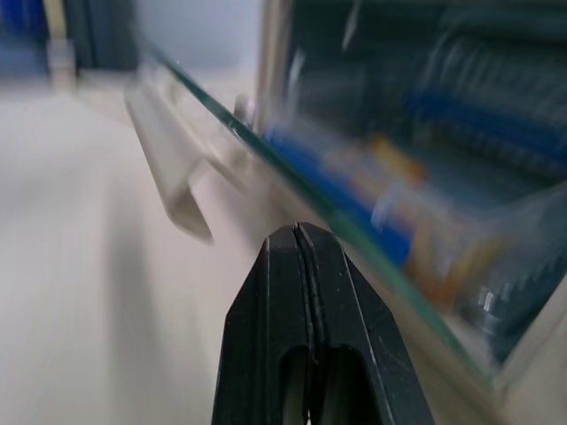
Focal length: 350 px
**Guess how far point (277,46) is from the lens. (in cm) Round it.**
Depth: 28 cm.

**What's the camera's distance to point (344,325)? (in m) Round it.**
Somewhere near 0.06 m.

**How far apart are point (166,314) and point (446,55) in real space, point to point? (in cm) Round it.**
Around 34 cm, point to point.

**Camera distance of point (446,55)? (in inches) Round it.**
It's about 13 in away.

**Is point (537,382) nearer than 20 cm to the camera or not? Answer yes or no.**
Yes

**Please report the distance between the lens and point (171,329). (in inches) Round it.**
Point (171,329) sits about 7 in away.

